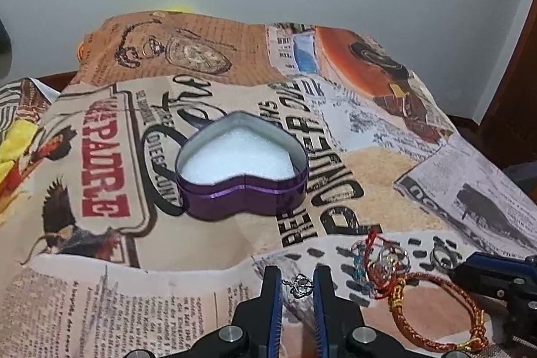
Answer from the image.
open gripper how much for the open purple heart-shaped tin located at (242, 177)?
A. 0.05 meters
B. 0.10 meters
B
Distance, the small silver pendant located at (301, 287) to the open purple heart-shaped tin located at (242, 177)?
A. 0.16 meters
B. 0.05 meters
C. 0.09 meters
C
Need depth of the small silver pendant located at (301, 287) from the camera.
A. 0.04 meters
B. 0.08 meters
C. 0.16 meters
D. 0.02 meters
C
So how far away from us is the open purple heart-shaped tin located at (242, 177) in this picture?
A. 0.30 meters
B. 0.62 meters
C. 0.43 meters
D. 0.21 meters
D
